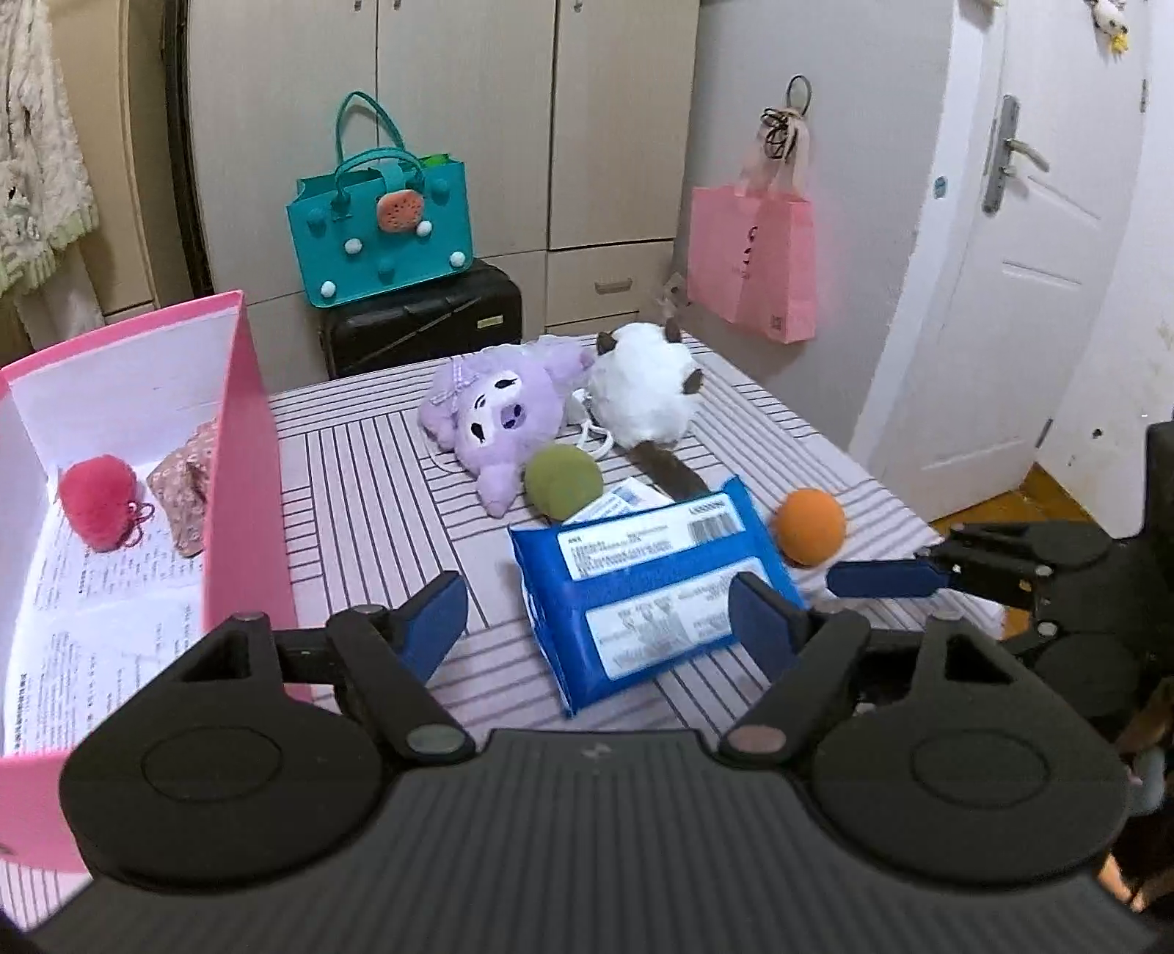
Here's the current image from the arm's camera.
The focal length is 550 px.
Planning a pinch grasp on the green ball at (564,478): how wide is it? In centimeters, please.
4.0 cm.

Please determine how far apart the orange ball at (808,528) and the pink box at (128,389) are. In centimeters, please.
42.9 cm.

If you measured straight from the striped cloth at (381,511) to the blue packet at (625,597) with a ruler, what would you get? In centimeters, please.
15.5 cm.

